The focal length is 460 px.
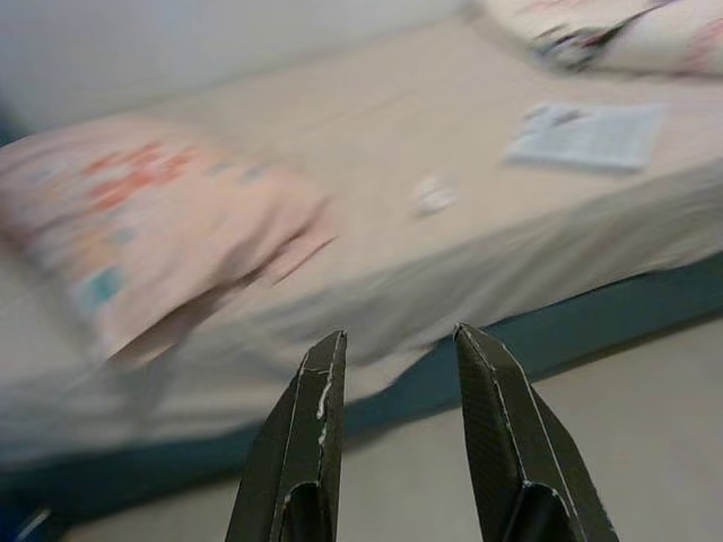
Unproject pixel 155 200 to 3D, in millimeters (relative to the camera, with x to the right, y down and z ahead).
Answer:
(-288, -95, 632)

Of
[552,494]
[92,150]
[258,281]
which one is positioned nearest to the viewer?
[552,494]

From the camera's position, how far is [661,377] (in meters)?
0.870

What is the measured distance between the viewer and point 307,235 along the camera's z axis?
0.691 meters

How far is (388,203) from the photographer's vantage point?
2.374 ft

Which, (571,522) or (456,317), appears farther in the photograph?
(456,317)

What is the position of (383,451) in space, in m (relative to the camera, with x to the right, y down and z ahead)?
(0.034, 0.350, 0.891)

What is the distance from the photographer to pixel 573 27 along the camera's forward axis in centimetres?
91.7

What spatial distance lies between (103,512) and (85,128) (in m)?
0.749

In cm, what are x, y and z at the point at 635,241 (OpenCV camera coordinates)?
(38.9, -4.1, 66.4)

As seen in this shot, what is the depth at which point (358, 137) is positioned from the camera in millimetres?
887

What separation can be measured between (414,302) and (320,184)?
287 mm

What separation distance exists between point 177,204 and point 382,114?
474mm

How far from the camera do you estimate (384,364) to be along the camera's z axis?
0.708 m

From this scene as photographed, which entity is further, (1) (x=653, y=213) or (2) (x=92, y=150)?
(2) (x=92, y=150)

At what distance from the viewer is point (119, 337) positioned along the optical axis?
0.536 meters

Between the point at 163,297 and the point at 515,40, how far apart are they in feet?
3.029

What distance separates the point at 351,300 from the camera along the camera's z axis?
630mm

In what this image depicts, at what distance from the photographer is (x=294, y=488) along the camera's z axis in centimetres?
6.8

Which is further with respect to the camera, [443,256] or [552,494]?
[443,256]

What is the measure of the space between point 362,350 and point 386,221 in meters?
0.194

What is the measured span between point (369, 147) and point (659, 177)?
46.3cm

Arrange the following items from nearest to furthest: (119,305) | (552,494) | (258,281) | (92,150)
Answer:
(552,494), (119,305), (258,281), (92,150)
